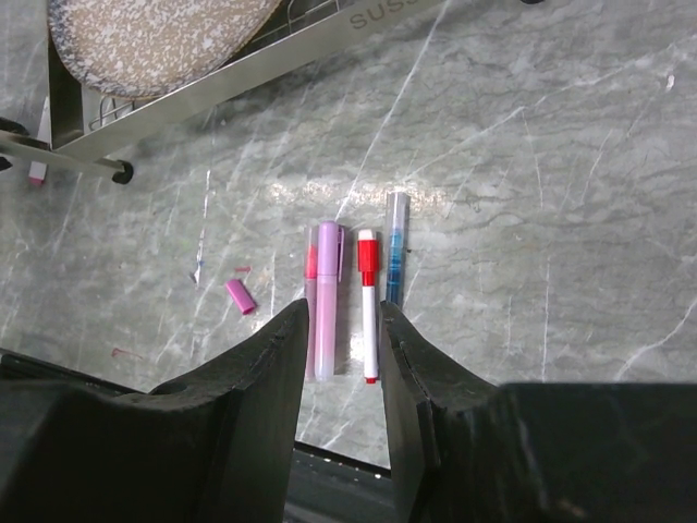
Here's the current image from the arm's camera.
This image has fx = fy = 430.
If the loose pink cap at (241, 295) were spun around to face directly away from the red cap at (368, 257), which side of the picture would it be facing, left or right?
left
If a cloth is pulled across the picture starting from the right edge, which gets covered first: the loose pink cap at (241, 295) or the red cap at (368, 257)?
the red cap
